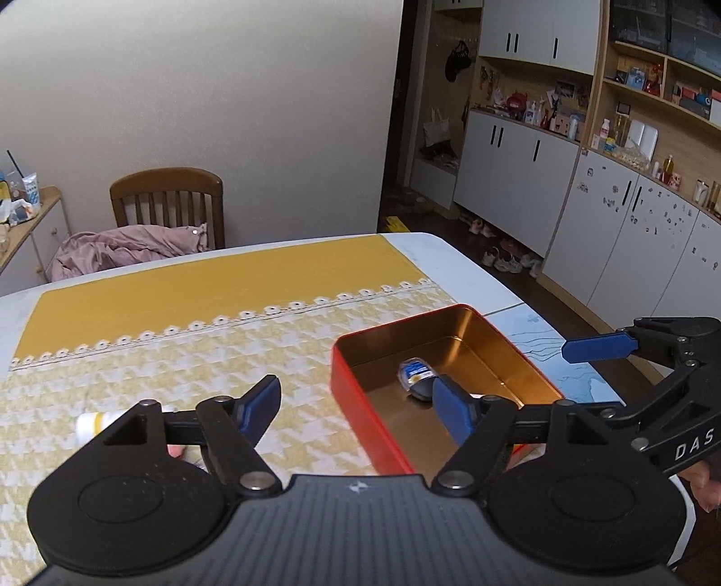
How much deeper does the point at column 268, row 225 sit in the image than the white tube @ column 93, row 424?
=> 1061 millimeters
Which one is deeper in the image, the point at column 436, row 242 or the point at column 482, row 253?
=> The point at column 482, row 253
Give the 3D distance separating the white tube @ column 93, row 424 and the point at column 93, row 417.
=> 9 millimeters
